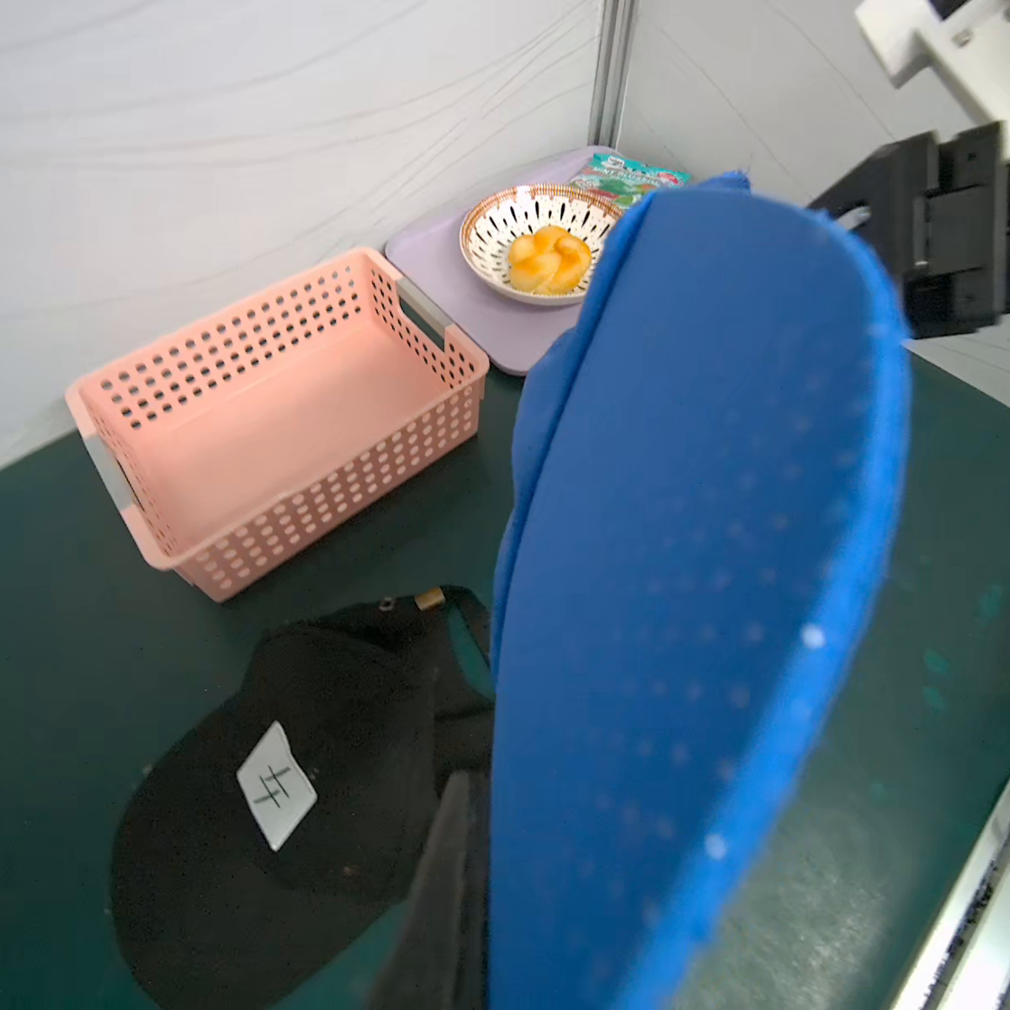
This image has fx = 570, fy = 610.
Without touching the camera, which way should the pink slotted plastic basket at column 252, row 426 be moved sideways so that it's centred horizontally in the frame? right
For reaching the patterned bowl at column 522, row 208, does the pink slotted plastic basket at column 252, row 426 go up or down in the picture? up
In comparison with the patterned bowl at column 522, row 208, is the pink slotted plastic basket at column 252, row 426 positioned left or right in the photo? left
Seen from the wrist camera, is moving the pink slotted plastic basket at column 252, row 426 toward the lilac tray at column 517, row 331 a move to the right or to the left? right
